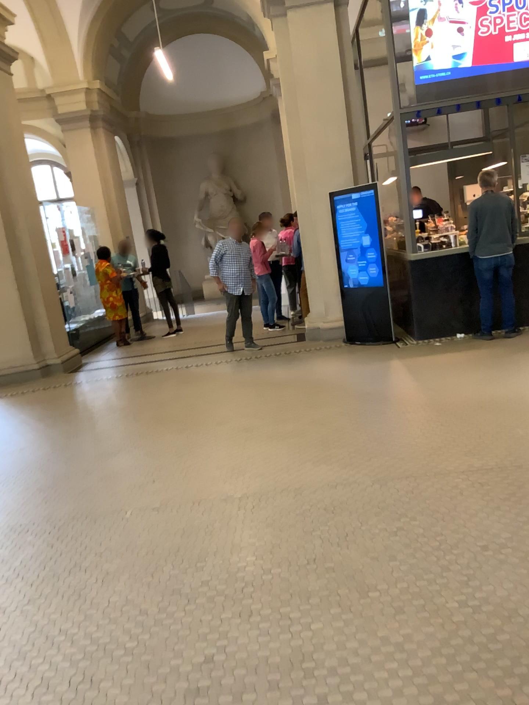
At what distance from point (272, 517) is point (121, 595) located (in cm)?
85

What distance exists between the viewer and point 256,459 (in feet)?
12.7

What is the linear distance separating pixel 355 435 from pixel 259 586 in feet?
5.78

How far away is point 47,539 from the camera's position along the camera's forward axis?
3182 mm

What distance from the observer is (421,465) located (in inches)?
135

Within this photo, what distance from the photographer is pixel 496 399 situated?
4309mm

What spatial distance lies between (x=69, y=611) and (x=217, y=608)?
656 millimetres

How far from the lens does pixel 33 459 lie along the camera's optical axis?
449 cm

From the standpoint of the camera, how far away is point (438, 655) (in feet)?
6.45

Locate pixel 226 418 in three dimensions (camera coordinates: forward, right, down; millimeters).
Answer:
(4844, -324, 557)

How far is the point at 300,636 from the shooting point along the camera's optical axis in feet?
7.06

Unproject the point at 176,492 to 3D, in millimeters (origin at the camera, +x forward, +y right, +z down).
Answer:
(3545, -534, 853)

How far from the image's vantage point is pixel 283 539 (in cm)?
283

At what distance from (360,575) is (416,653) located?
49cm

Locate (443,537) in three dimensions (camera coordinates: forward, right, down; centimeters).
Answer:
(264, 79, 83)

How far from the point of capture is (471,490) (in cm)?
304

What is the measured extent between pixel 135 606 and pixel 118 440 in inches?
91.1
